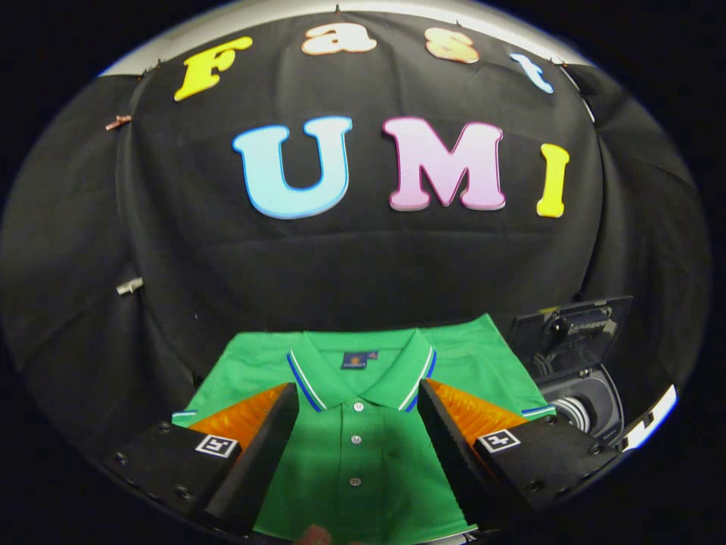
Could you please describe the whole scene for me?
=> A green polo shirt lies between the two jaws of a gripper, in front of a black cloth backdrop. Colourful letters on the backdrop spell "Fast UMI". Some black equipment sits to the right of the shirt.
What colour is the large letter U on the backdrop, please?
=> Light blue.
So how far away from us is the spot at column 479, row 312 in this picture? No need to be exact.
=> 83 centimeters.
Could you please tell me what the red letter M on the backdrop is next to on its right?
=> The M is pinkish-purple, not red; a letter I.
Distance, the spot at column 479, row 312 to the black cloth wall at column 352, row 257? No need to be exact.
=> 52 centimeters.
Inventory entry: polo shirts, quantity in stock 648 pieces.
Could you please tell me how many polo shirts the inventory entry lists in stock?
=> The entry lists 648 pieces in stock.
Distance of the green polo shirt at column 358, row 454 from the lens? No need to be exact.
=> 15 centimeters.
